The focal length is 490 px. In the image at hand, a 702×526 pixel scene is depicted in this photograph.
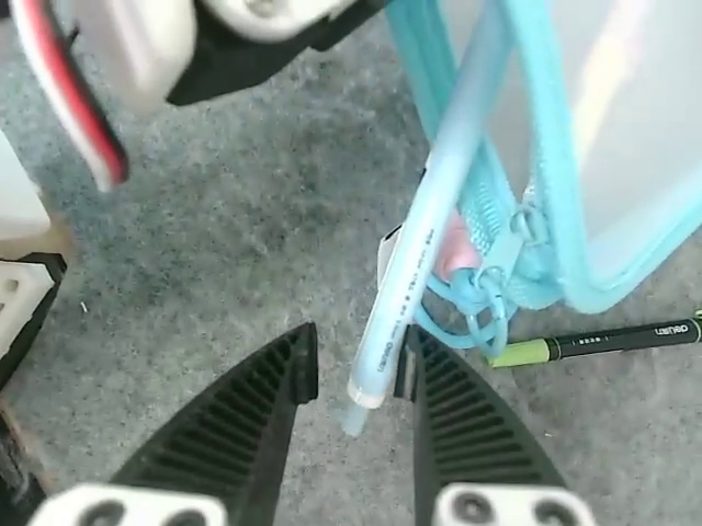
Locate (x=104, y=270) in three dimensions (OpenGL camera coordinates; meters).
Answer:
(-0.105, -0.003, -0.202)

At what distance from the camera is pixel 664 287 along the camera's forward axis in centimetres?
23.0

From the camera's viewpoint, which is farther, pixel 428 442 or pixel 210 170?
pixel 210 170

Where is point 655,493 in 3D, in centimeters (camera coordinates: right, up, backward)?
(13.9, -10.9, -23.3)

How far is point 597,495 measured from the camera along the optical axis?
0.229 metres

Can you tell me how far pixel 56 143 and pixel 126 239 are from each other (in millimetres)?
46

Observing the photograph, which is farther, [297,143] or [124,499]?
[297,143]

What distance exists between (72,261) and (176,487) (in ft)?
0.506

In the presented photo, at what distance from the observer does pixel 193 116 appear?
0.204 m

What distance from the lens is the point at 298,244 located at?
0.692 feet

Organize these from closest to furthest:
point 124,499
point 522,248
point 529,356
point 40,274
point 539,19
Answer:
1. point 124,499
2. point 539,19
3. point 522,248
4. point 40,274
5. point 529,356

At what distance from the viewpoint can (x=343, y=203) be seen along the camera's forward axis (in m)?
0.213

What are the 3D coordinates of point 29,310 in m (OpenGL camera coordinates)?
(-0.130, -0.018, -0.193)

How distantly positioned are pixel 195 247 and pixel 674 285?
217 mm

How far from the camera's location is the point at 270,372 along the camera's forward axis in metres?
0.111

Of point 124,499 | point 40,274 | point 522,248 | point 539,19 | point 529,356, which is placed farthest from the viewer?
point 529,356

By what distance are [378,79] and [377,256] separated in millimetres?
76

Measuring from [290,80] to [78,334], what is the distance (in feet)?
0.447

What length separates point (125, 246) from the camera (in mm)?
203

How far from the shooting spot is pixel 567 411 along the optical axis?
0.745 feet

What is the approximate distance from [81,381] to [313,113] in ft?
0.481

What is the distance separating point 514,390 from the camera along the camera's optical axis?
0.223m

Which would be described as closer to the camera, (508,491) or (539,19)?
(508,491)
